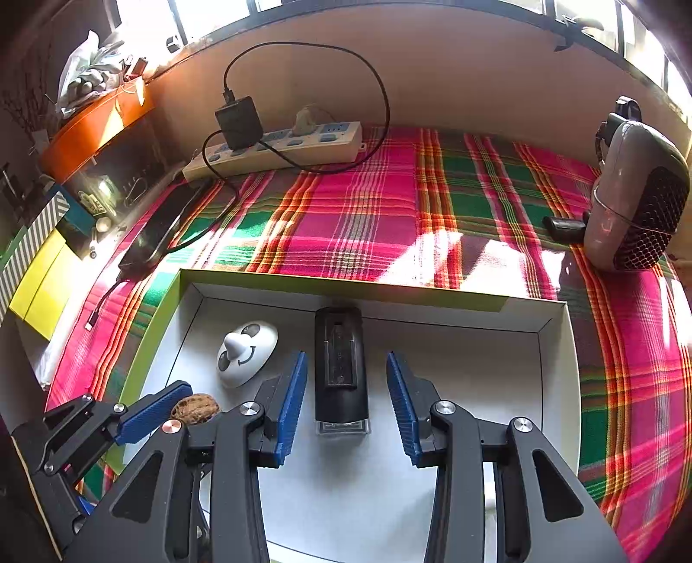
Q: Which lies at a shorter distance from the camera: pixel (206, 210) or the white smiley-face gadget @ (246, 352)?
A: the white smiley-face gadget @ (246, 352)
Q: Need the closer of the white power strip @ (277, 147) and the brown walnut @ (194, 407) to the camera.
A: the brown walnut
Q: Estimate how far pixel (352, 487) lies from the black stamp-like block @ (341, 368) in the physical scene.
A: ~6.3 centimeters
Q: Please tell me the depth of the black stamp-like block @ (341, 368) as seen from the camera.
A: ~12.0 centimeters
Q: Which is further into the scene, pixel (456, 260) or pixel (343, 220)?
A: pixel (343, 220)
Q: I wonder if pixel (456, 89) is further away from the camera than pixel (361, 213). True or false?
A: true
